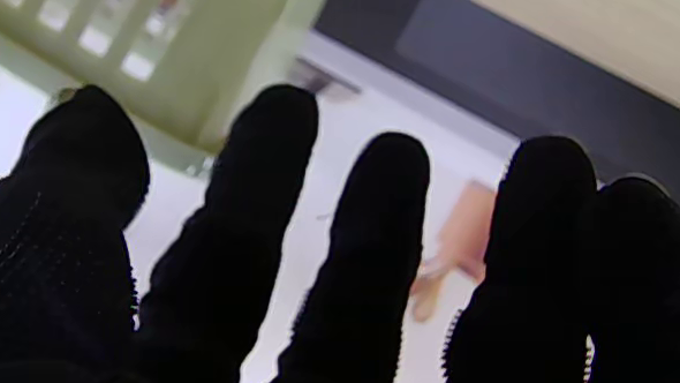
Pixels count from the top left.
Operator: Tell me the distance between the camera and pixel 646,126. In meters, please.
Robot: around 0.622 metres
Operator: I want to know how far pixel 428,98 is from the camera. In meters, please.
Robot: around 0.677 metres
Operator: I want to know how far pixel 421,280 is from the camera. In meters, please.
Robot: around 0.699 metres
Operator: Where along the depth axis is pixel 349,53, counting from the camera in meters?
Robot: around 0.694 metres
Operator: pixel 421,67 vs pixel 202,126, which is further away
Robot: pixel 421,67
Operator: Please tell me the depth of pixel 427,129 as seen from the camera. In meters, please.
Robot: around 0.683 metres
